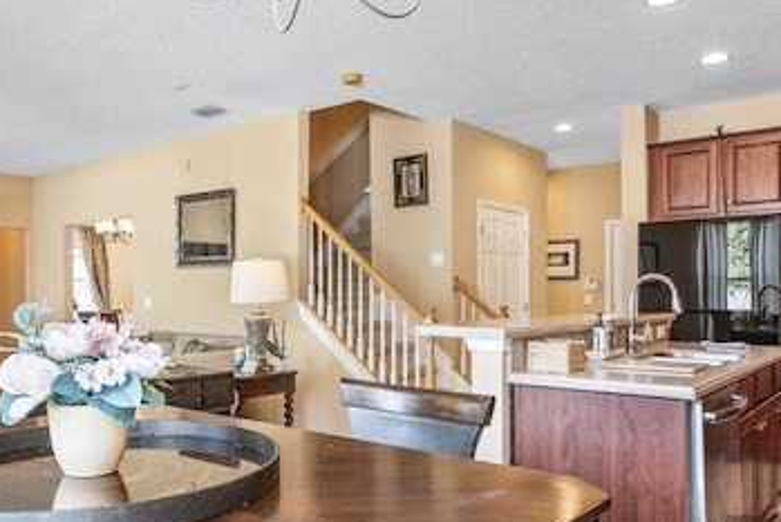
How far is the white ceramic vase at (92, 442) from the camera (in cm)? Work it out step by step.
Edges: (49, 436), (128, 436)
Physical size ~ 15.2 cm
Size in pixels = 128 - 49 = 79 px
Focal length ~ 700 px
Distance from the camera = focal length * physical size / size in pixels = 700 * 15.2 / 79 = 134.7 cm
